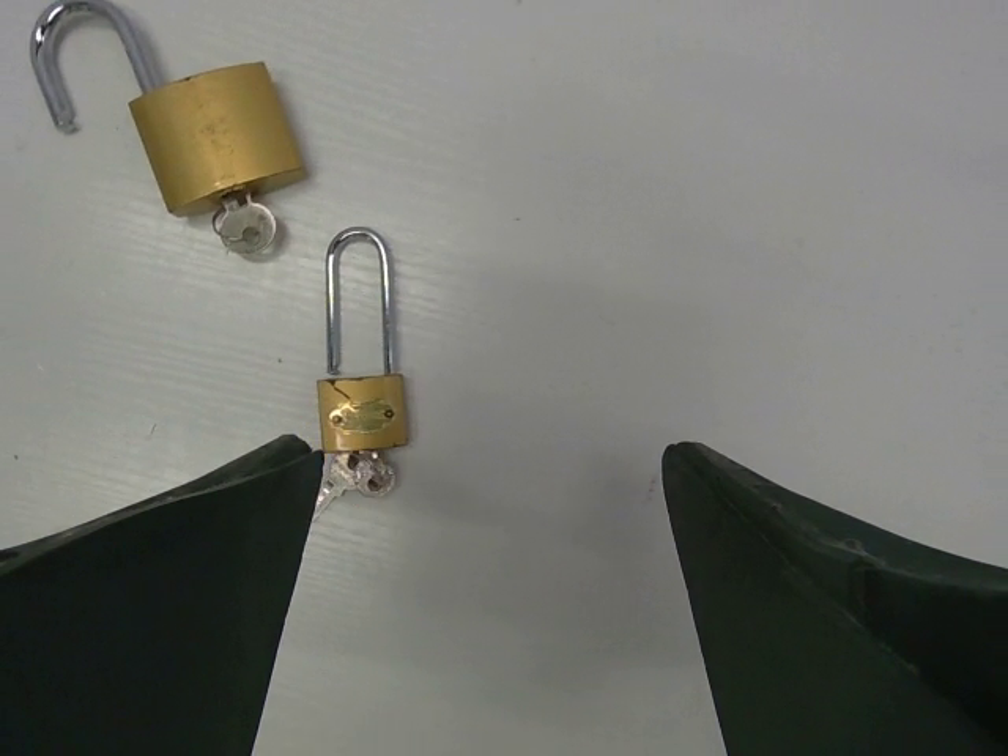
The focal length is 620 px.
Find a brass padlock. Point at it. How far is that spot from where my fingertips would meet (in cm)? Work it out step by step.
Where the fingertips would meet: at (489, 450), depth ~ 14.9 cm
Brass padlock: at (363, 410), depth ~ 21.7 cm
Ahead = object depth - fingertip depth = 21.7 - 14.9 = 6.8 cm
Right of the fingertips ~ -4.6 cm
Down from the fingertips ~ -0.6 cm
Straight-line distance = sqrt(ahead**2 + right**2 + down**2) = sqrt(6.8**2 + (-4.6)**2 + (-0.6)**2) = 8.2 cm
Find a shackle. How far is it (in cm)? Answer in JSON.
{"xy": [48, 22], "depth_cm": 21.1}
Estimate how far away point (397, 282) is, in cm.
22.9
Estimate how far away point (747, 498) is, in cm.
10.2
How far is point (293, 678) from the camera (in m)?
0.23
